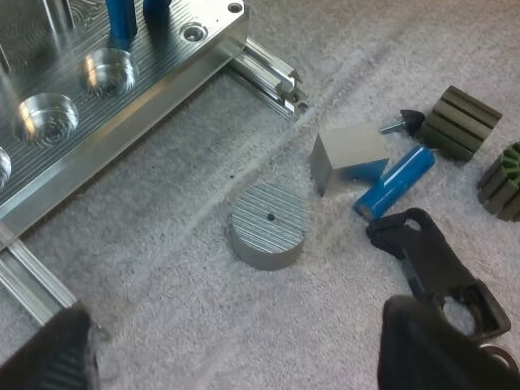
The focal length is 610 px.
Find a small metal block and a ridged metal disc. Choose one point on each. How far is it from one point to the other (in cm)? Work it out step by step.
Small metal block: pixel (349, 153), depth ≈ 39.9 cm
Ridged metal disc: pixel (270, 228), depth ≈ 38.2 cm
Offset across the image ≈ 7.0 cm
Depth offset = 39.9 − 38.2 = 1.7 cm
Total distance = √(offset across the image² + depth offset²) = √(7.0² + 1.7²) = 7.2 cm
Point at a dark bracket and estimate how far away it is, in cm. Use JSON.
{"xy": [437, 276], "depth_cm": 38.2}
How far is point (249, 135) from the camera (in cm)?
45.0
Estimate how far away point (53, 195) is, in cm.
38.4
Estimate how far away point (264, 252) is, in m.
0.374
